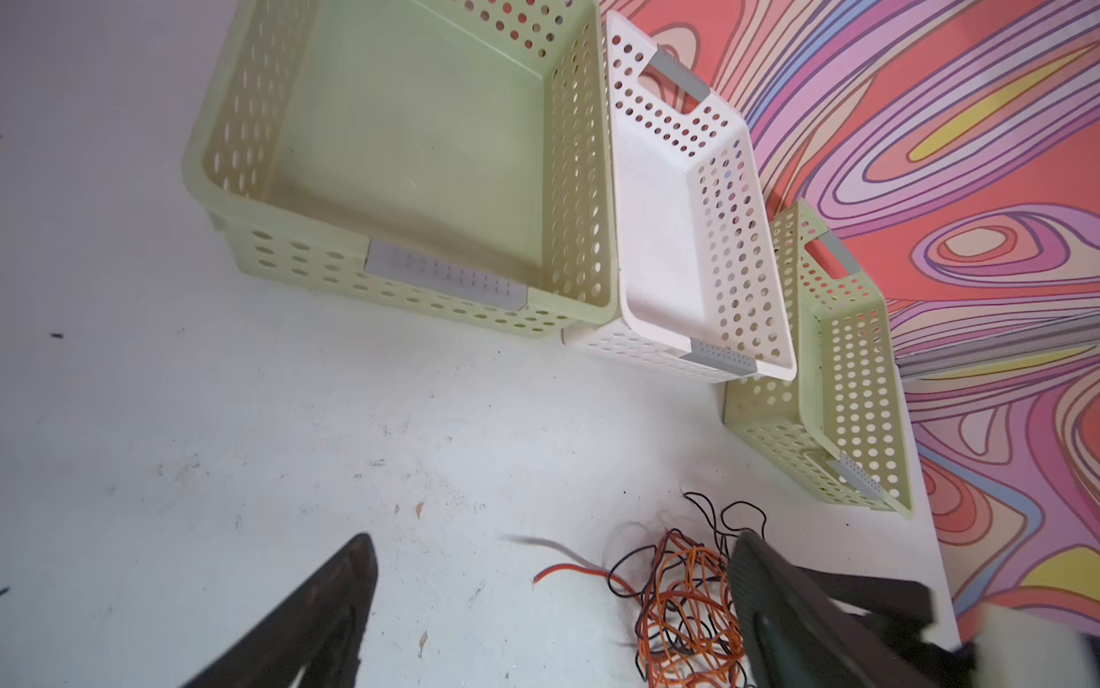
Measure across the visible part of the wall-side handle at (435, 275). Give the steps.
Real size ≈ 7.8 cm
Edges: (368, 255), (526, 303)
Apparent size = √((526 - 368)² + (303 - 255)²) = 165 px
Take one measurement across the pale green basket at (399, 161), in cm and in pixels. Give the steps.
Real size ≈ 22.9 cm
Edges: (183, 168), (609, 168)
Apparent size = 609 - 183 = 426 px
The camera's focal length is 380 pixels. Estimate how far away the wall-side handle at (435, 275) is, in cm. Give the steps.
Depth = focal length × real size / apparent size = 380 × 7.8 / 165 = 18.0 cm
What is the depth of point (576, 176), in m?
0.303
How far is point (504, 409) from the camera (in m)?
0.273
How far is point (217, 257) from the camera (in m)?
0.207
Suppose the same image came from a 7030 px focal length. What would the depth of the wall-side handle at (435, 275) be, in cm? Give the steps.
Depth = focal length × real size / apparent size = 7030 × 7.8 / 165 = 332.3 cm
